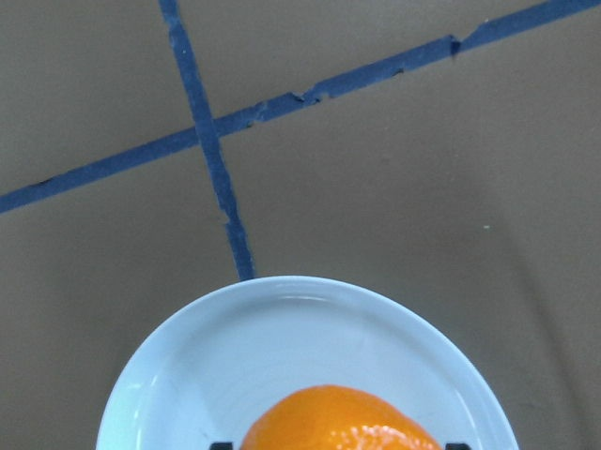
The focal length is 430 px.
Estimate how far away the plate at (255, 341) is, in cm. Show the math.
True size: about 15.6 cm
Edges: (128, 363), (470, 363)
Size in the image = 470 - 128 = 342 px
Depth = focal length * true size / size in the image = 430 * 15.6 / 342 = 19.6 cm
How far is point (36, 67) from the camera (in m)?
0.241
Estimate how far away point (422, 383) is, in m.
0.198
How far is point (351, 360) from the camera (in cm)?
20.4
